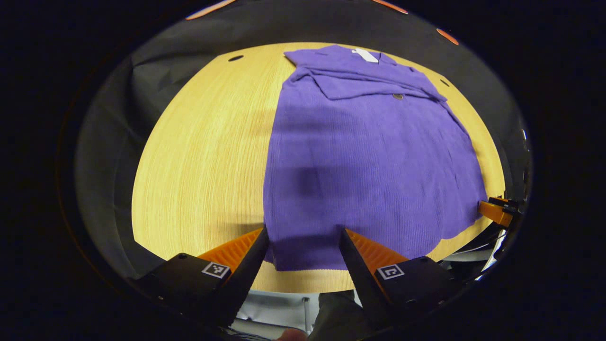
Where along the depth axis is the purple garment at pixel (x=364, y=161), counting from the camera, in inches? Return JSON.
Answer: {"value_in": 7}
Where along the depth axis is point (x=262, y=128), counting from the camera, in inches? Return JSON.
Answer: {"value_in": 8}
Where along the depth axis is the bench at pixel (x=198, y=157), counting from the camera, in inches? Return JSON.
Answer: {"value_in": 8}
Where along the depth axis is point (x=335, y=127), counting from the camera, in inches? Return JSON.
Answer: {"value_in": 8}
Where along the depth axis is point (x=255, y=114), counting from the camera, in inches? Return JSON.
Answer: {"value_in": 9}
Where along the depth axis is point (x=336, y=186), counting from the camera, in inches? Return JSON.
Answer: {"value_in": 7}
